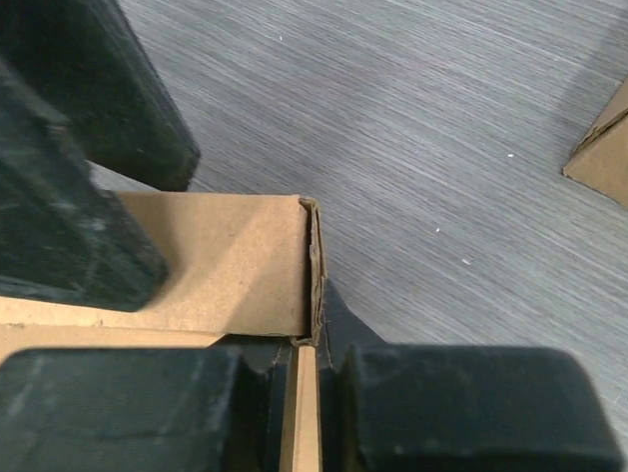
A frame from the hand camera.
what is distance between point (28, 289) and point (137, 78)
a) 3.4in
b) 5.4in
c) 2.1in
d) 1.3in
c)
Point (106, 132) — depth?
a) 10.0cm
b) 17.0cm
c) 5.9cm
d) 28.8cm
a)
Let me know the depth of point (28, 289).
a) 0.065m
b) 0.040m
a)
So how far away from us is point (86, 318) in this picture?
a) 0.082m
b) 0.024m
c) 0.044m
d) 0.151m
a)
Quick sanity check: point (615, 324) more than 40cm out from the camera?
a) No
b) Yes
a)
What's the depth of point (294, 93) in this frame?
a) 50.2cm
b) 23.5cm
b)
